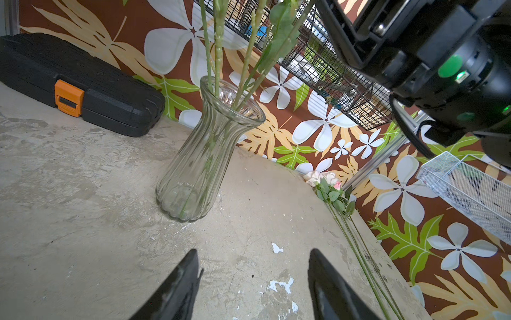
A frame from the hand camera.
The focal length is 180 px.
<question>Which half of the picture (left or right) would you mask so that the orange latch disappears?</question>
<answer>left</answer>
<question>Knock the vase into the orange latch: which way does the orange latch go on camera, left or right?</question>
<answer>left</answer>
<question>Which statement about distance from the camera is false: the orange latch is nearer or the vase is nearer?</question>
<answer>the orange latch is nearer</answer>
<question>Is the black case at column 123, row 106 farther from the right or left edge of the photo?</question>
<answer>right</answer>
